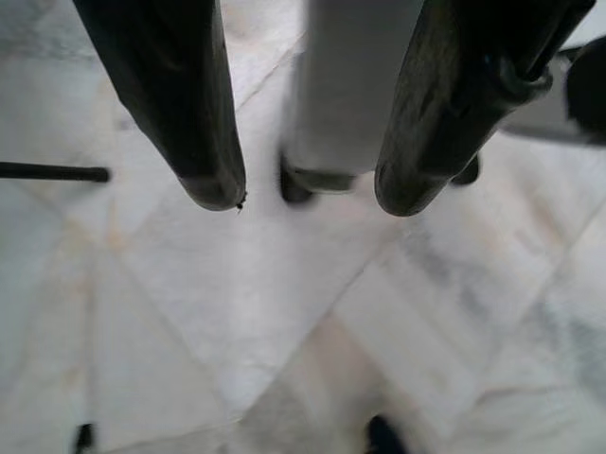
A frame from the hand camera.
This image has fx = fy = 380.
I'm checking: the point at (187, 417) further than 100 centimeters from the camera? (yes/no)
No
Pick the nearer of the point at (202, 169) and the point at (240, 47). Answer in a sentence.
Between the point at (202, 169) and the point at (240, 47), the one closer to the camera is the point at (202, 169).
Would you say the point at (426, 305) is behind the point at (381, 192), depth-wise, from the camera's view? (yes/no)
Yes
